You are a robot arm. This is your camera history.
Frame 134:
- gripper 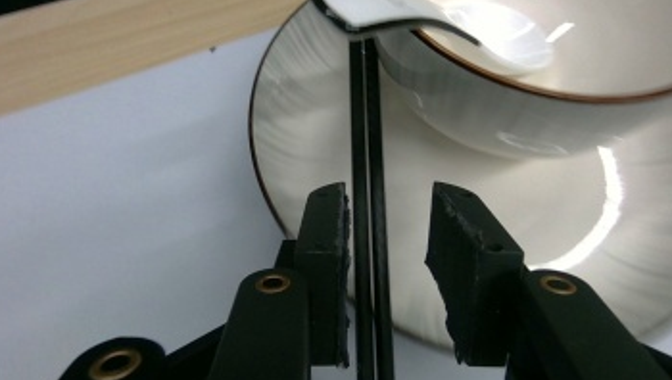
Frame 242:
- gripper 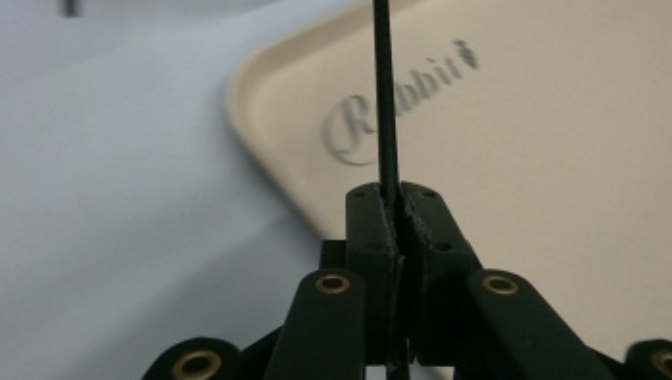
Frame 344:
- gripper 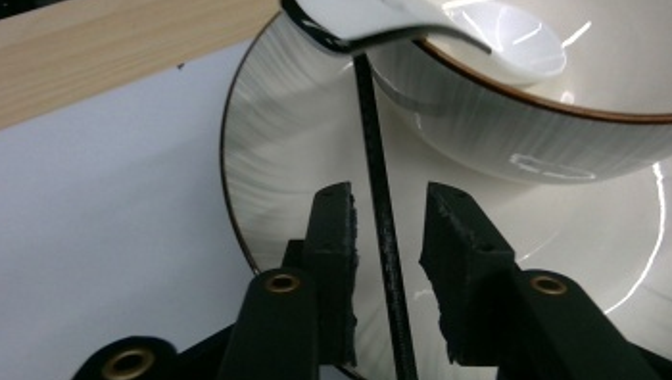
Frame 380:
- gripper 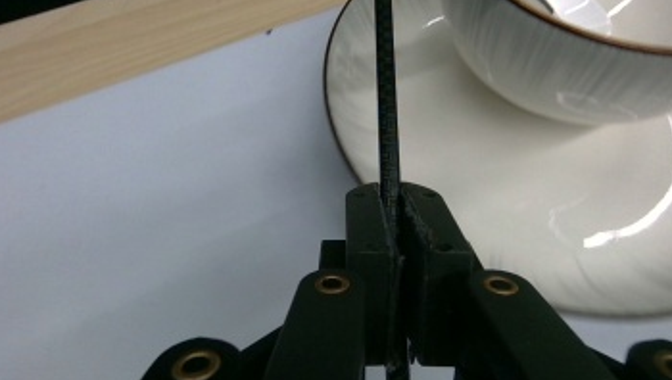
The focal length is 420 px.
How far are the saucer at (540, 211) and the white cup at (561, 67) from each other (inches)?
Approx. 2.4 inches
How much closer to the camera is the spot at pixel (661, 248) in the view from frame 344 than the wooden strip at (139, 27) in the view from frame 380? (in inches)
4.3 inches
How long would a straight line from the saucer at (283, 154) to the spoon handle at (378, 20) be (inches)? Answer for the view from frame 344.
Approx. 3.2 inches
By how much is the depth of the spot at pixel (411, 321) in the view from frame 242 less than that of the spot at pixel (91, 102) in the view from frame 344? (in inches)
3.7 inches
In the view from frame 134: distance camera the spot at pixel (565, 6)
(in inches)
Approx. 6.4 inches
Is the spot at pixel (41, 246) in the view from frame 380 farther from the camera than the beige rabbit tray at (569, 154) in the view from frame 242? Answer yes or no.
No
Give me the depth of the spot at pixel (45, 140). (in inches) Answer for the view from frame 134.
Approx. 7.4 inches
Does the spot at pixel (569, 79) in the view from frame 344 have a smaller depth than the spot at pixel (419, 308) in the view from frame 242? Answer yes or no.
No
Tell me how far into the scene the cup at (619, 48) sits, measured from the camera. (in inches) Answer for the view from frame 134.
Approx. 5.8 inches
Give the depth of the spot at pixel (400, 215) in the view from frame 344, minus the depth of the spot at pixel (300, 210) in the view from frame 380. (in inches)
-1.1 inches
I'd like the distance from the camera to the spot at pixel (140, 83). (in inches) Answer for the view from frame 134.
Approx. 7.9 inches
